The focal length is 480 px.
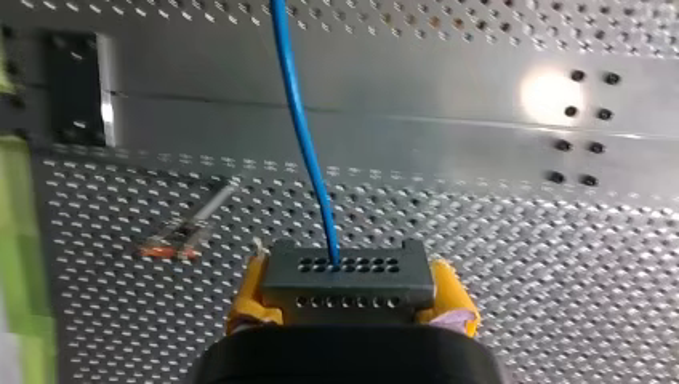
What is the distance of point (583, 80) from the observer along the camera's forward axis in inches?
16.48

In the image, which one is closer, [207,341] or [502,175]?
[502,175]

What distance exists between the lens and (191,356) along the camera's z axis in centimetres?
52.3

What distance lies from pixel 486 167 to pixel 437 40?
0.122 m

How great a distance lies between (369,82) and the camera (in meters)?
0.427

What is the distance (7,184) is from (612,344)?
0.626m

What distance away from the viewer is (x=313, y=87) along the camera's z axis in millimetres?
431

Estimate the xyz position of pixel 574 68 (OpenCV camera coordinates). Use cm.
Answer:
(20.0, -11.9, 41.7)

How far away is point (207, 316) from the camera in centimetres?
50.9

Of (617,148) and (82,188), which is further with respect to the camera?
(82,188)

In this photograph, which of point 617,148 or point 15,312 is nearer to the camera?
point 617,148

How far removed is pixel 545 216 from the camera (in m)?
0.459

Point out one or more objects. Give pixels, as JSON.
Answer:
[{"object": "blue cable", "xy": [297, 120]}, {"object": "connector", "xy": [345, 277]}]

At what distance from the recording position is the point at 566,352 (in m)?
0.505

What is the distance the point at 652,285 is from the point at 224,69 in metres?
0.458

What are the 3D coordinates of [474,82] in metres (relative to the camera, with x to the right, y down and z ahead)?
(0.117, -0.108, 0.424)

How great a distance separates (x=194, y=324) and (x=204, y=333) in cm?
1.5

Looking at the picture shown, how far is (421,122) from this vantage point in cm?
43.6
